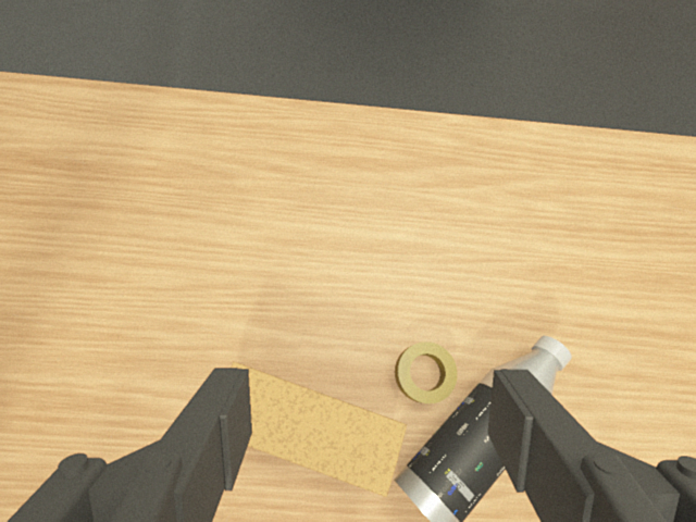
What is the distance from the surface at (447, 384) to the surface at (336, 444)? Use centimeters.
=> 11.6
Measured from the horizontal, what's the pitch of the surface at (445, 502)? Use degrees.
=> 3
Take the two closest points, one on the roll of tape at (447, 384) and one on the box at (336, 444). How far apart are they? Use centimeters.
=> 2.3
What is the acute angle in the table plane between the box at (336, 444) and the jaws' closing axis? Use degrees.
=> 19
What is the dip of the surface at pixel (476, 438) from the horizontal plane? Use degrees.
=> 21
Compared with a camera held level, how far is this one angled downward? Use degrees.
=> 73
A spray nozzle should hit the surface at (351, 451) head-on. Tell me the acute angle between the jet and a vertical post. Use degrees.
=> 0
